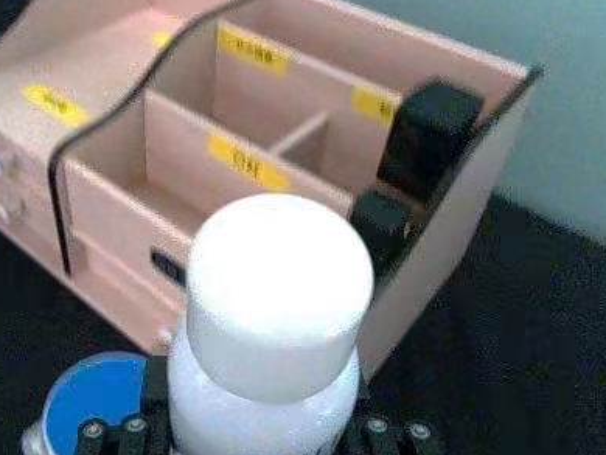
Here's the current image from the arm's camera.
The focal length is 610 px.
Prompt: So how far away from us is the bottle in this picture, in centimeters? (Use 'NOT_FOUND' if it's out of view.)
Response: Close to 10.2 centimeters.

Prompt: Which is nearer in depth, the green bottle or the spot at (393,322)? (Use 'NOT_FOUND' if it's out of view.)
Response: NOT_FOUND

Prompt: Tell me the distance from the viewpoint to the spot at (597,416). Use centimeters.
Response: Its depth is about 33.9 centimeters.

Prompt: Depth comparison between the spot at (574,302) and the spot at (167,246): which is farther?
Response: The spot at (574,302) is the more distant one.

